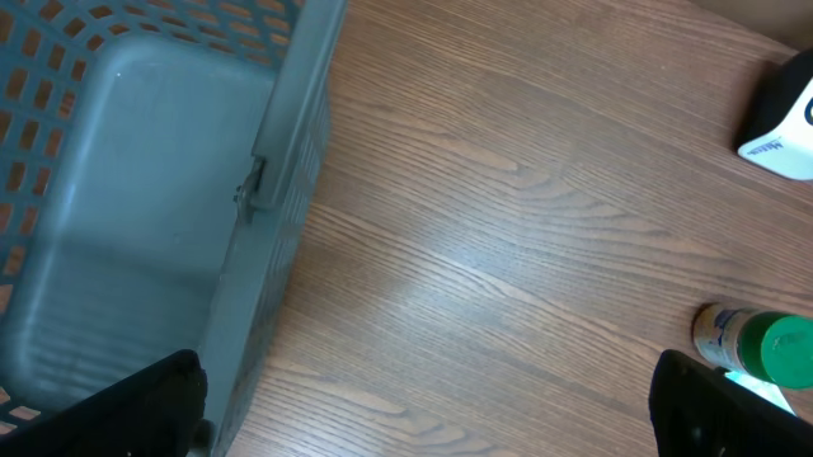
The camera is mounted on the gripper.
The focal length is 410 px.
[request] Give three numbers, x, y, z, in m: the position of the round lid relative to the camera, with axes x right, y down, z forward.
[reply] 0.337, 0.106, 0.365
